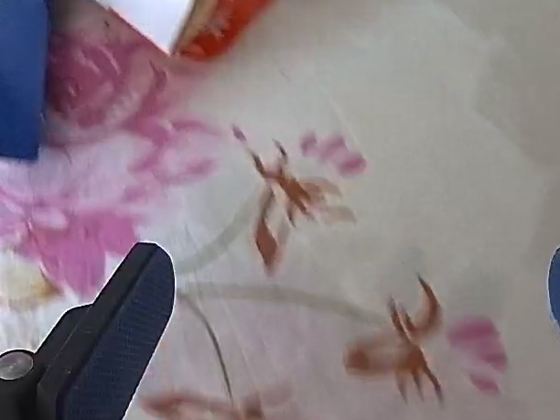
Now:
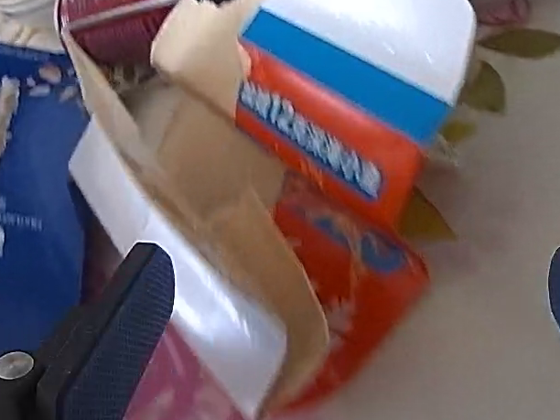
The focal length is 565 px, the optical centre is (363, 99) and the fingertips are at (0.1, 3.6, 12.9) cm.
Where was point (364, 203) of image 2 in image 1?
out of view
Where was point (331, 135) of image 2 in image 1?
out of view
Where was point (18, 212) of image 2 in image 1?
out of view
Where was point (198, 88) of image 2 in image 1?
out of view
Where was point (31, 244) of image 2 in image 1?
[16, 7]
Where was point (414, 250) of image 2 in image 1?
out of view
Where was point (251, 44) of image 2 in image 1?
out of view
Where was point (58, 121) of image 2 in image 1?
out of view
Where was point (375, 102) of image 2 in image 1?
out of view
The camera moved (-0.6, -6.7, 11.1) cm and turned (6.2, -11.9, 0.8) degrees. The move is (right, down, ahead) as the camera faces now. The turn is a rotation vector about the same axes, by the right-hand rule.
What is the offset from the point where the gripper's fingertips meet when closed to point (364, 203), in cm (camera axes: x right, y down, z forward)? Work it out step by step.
Match in image 1: out of view, so can't triangulate
Depth by eye ≈ 12.2 cm
Right of the camera = (x - centre x) · depth / focal length = (364 - 363) · 12.2 / 565 = 0.0 cm
Down from the camera = (y - centre y) · depth / focal length = (203 - 99) · 12.2 / 565 = 2.2 cm
From the fingertips = (right, down, depth) - fingertips = (0.0, 2.2, 12.2) - (0.1, 3.6, 12.9) = (-0.1, -1.4, -0.7) cm
Between the fingers? maybe
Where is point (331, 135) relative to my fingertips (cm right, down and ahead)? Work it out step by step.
Match in image 1: out of view, so can't triangulate
Depth by eye ≈ 12.7 cm
Right of the camera = (x - centre x) · depth / focal length = (331 - 363) · 12.7 / 565 = -0.7 cm
Down from the camera = (y - centre y) · depth / focal length = (135 - 99) · 12.7 / 565 = 0.8 cm
From the fingertips = (right, down, depth) - fingertips = (-0.7, 0.8, 12.7) - (0.1, 3.6, 12.9) = (-0.8, -2.8, -0.2) cm
Between the fingers? no
